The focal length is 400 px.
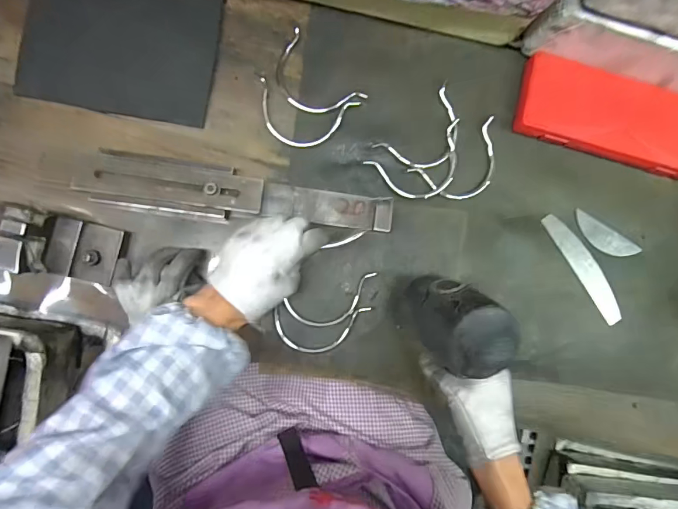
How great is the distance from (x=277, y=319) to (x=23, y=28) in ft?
1.444

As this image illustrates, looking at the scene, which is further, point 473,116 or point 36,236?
point 473,116

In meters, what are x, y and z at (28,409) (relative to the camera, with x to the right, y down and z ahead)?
(-0.368, 0.184, 0.476)

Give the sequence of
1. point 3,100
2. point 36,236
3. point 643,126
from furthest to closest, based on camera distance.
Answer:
point 643,126 > point 3,100 > point 36,236

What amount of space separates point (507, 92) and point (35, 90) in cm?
56.0

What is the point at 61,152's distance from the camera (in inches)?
17.66

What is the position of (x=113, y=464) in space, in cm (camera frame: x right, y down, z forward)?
(-17.9, 16.7, 31.9)

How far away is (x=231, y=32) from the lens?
48.1cm

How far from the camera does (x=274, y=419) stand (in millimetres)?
532

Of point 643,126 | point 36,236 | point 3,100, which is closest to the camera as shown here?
point 36,236

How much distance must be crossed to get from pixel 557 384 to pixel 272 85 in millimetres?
508

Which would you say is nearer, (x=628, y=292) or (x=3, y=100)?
(x=3, y=100)

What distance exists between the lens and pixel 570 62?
1.630 ft

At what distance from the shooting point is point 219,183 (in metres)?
0.446

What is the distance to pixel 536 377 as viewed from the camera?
497 millimetres

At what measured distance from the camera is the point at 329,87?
19.34 inches

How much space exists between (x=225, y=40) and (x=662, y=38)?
1.609ft

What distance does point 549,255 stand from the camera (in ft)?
1.655

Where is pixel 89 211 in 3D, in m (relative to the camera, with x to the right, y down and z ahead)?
(-0.275, -0.047, 0.443)

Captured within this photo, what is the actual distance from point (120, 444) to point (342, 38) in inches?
19.12

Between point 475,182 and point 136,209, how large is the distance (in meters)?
0.400

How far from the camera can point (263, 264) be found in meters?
0.368
